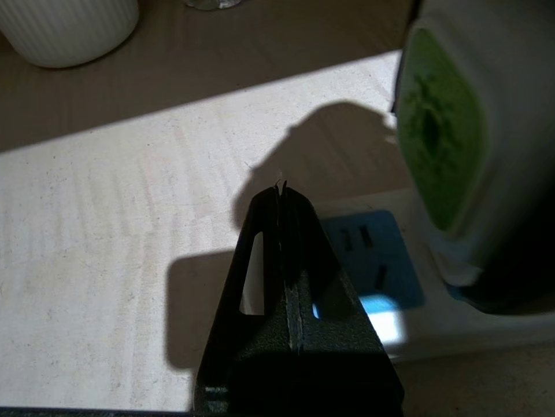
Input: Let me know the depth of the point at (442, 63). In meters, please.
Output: 0.076 m.
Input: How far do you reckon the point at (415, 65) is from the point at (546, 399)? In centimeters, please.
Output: 12.0 cm.
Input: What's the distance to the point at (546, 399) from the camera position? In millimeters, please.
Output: 130 mm.
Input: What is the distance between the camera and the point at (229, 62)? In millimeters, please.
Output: 246 mm.
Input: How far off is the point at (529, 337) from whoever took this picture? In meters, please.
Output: 0.136 m.
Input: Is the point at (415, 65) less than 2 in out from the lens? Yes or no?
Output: No.
